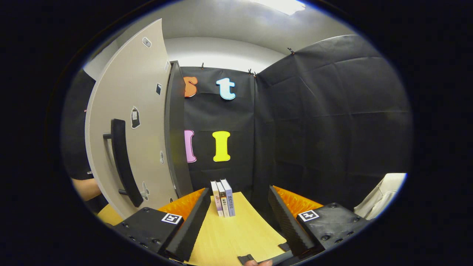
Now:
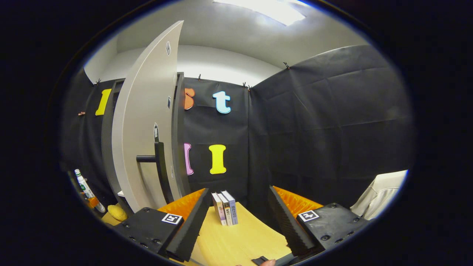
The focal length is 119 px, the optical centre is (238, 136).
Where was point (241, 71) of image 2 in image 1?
[246, 59]
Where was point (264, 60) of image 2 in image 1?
[269, 48]
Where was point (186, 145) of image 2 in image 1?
[187, 132]
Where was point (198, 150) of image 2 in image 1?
[201, 136]
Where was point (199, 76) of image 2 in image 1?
[202, 64]
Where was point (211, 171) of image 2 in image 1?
[215, 159]
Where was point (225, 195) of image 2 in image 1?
[224, 183]
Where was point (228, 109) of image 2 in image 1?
[232, 95]
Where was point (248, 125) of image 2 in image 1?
[255, 111]
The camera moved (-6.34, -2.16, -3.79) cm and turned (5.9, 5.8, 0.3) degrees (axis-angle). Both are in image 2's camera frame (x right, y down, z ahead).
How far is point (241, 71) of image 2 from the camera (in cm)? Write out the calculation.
Match in image 1: (246, 59)
Lens distortion: too large to triangulate
Estimated depth ≈ 132.5 cm
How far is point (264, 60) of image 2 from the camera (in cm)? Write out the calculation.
Match in image 1: (269, 48)
Lens distortion: too large to triangulate
Estimated depth ≈ 164.3 cm
